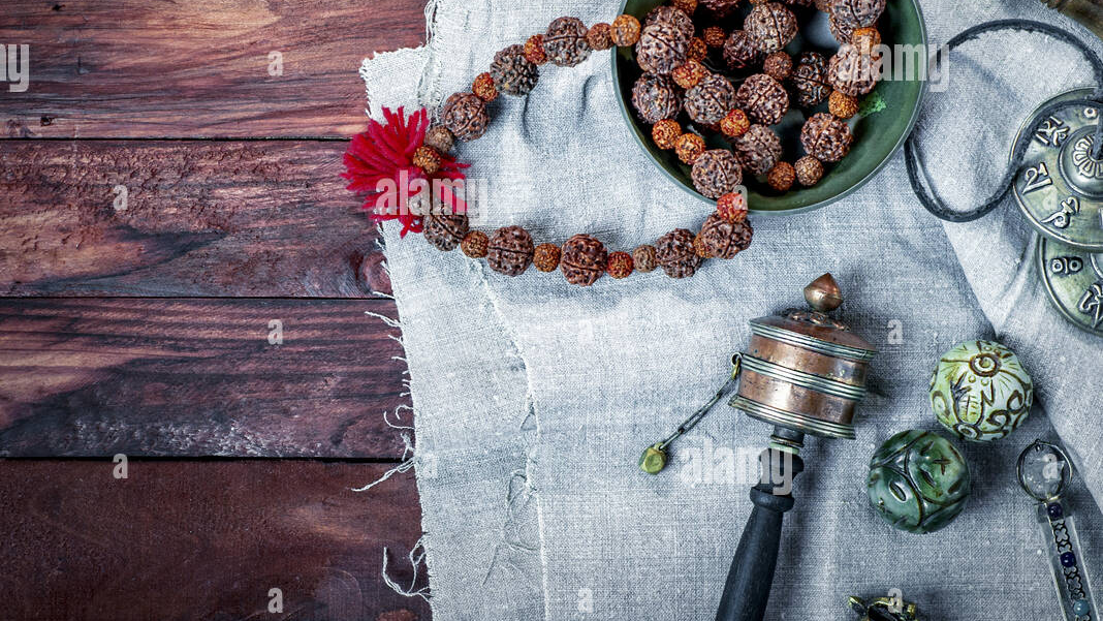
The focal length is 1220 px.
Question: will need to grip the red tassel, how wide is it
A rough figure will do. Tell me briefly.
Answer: Close to 52 millimeters.

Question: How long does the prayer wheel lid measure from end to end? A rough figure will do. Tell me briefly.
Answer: Roughly 49 millimeters.

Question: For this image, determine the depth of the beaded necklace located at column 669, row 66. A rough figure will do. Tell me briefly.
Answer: Close to 505 millimeters.

